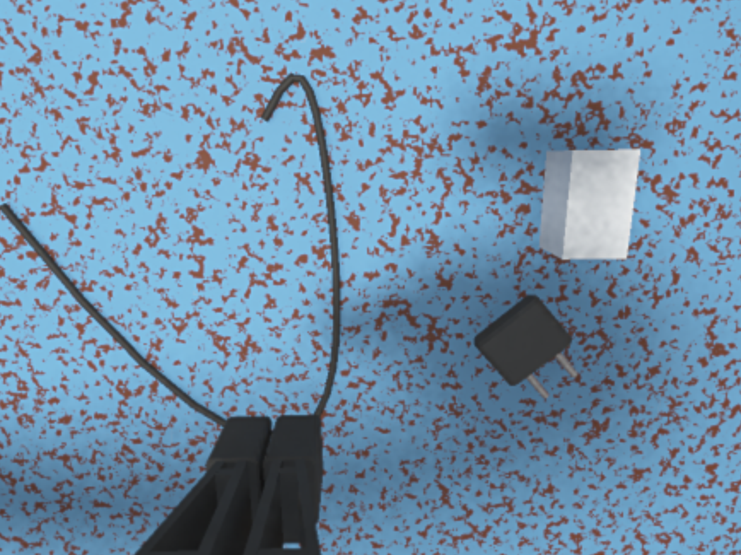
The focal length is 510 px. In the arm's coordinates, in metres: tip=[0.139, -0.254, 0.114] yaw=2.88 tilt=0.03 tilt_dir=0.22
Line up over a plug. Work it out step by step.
Plug: pixel (525, 342)
Where the gripper would land: (326, 283)
Gap right in the picture: about 0.102 m
Gap up in the picture: about -0.030 m
Picture right, in the arm's axes = (cos(yaw), sin(yaw)) = (cos(2.88), sin(2.88)) = (-0.966, 0.259)
Picture up, in the arm's axes = (-sin(yaw), cos(yaw)) = (-0.259, -0.966)
Move = gap right * picture right + gap up * picture up = 0.102 * (-0.966, 0.259) + (-0.030) * (-0.259, -0.966) = (-0.091, 0.055) m
New position = tip + move = (0.139, -0.254) + (-0.091, 0.055) = (0.048, -0.199) m
Length of the move = sqrt((-0.091)^2 + 0.055^2) = 0.106 m
Already lined up (within 0.02 m)? 0.106 >= 0.02, so no
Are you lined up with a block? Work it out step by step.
Block: pixel (588, 204)
Where the gripper would land: (326, 283)
Gap right in the picture: about 0.120 m
Gap up in the picture: about 0.043 m
Picture right, in the arm's axes = (cos(yaw), sin(yaw)) = (cos(2.88), sin(2.88)) = (-0.966, 0.259)
Picture up, in the arm's axes = (-sin(yaw), cos(yaw)) = (-0.259, -0.966)
Move = gap right * picture right + gap up * picture up = 0.120 * (-0.966, 0.259) + 0.043 * (-0.259, -0.966) = (-0.127, -0.010) m
New position = tip + move = (0.139, -0.254) + (-0.127, -0.010) = (0.012, -0.264) m
Length of the move = sqrt((-0.127)^2 + (-0.010)^2) = 0.127 m
Lined up (within 0.02 m)? 0.127 >= 0.02, so no
